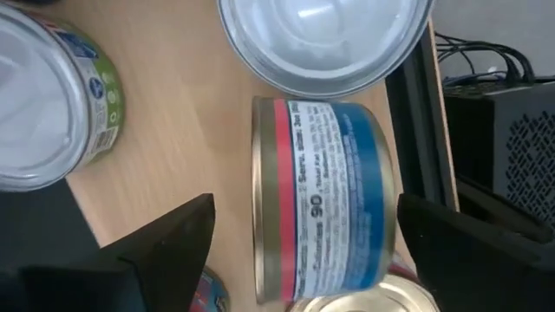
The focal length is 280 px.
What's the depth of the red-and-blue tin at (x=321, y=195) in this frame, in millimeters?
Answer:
Approx. 88 mm
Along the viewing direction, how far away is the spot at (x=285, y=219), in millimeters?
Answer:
Approx. 87 mm
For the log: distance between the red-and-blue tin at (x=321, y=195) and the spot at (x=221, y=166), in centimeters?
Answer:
Approx. 8.9 cm
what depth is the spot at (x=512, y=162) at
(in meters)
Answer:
Approx. 0.479 m
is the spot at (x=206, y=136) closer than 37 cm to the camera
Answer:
Yes
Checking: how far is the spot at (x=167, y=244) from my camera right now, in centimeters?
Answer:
Approx. 7.3 cm
